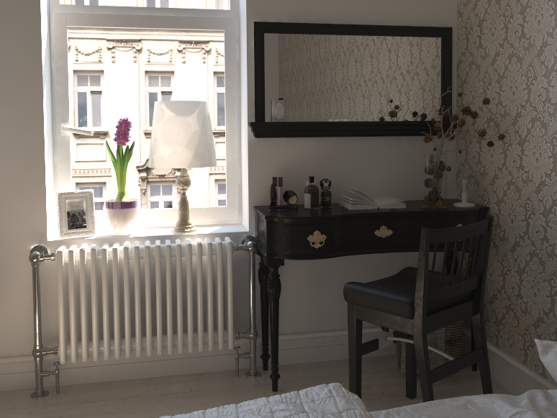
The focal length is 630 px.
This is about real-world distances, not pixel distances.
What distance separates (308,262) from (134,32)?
1478mm

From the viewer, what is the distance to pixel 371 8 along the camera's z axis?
3.18m

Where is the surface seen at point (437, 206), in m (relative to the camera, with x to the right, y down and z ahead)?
(0.76, -0.01, 3.03)

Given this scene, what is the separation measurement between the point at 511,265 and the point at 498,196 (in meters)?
0.32

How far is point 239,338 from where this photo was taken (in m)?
3.16

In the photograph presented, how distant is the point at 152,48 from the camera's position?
3246 mm

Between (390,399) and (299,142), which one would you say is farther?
(299,142)

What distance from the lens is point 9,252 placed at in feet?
9.86

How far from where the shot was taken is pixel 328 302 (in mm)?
3338

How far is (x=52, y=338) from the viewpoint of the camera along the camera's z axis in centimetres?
310

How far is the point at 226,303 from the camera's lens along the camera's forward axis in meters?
3.16

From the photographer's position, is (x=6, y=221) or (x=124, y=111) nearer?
(x=6, y=221)

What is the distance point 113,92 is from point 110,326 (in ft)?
3.80

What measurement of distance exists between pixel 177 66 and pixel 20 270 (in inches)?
49.2

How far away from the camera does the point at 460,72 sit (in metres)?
3.26

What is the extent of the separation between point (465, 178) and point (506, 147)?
0.44 metres

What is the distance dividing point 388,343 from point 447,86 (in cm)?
140

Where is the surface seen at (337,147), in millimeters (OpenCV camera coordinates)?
(306, -315, 3240)

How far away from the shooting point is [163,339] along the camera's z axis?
3077mm

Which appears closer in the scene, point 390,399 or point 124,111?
point 390,399

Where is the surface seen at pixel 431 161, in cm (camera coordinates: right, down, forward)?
(75, -23, 307)
